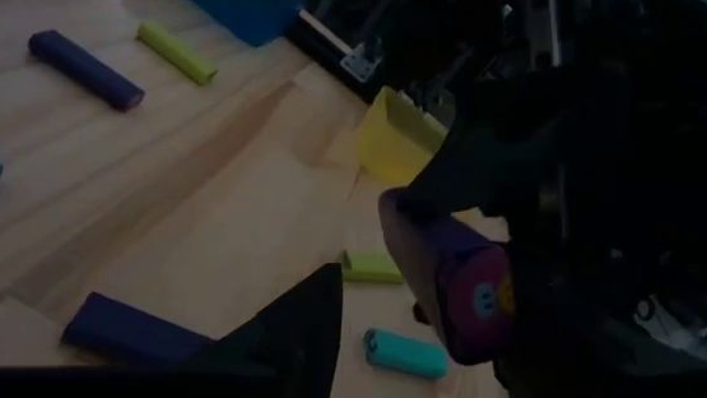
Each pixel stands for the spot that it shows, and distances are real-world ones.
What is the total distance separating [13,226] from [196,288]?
10.1 centimetres

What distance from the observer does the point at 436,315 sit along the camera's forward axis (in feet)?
0.278

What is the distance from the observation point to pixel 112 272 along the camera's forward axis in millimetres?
244

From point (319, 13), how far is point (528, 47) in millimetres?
2979

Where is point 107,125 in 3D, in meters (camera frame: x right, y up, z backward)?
(-0.183, 0.055, -0.317)

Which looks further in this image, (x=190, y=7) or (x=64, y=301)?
(x=190, y=7)

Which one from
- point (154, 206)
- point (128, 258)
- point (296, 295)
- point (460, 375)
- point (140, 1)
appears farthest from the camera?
point (140, 1)

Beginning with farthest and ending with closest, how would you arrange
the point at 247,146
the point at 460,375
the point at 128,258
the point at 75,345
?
the point at 247,146, the point at 460,375, the point at 128,258, the point at 75,345

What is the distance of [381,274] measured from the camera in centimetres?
38.3

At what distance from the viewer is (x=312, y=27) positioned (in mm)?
697

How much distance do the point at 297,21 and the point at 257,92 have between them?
9.66 inches

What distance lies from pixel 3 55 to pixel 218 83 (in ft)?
0.599

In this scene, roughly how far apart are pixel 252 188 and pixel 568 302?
324mm

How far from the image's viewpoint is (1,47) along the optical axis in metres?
0.307

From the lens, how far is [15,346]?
194 millimetres

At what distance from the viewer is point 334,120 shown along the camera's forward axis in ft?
1.846

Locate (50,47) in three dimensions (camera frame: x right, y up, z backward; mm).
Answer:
(-224, 112, -318)

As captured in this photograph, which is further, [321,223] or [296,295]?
[321,223]

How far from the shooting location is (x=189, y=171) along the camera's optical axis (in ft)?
1.108

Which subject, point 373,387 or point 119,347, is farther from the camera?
point 373,387

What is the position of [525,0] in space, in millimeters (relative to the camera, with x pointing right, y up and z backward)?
(65, 75, -153)

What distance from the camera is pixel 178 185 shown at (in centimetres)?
32.1

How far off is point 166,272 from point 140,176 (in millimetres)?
81
